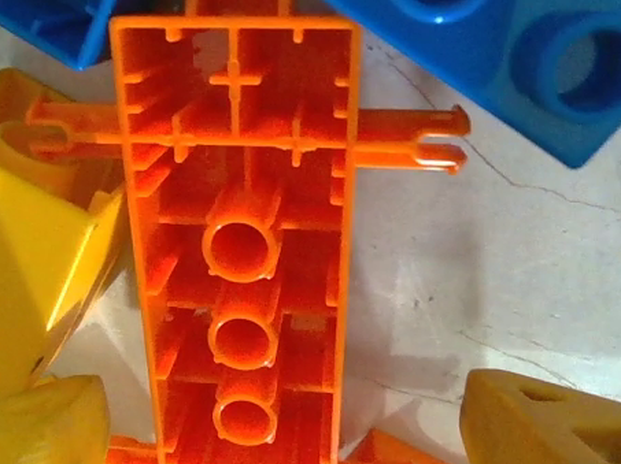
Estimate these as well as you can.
### What is the fingertip distance to the orange plate seen at 240,251?
approx. 3.1 cm

